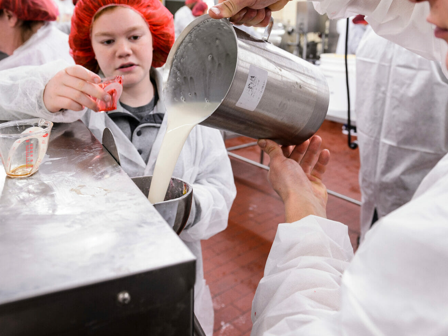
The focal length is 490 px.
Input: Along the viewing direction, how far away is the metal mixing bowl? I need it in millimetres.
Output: 851
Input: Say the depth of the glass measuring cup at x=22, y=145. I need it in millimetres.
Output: 849
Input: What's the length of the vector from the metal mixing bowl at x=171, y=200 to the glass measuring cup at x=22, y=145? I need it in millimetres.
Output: 275
